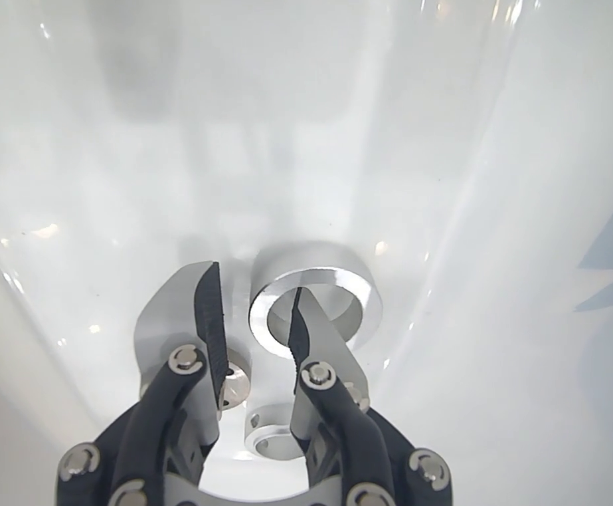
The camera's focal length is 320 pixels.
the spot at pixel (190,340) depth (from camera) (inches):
3.3
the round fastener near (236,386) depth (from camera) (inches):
5.8
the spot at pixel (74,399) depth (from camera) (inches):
6.3
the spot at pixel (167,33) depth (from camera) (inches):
3.2
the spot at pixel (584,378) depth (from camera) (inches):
7.7
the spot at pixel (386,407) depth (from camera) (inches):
7.5
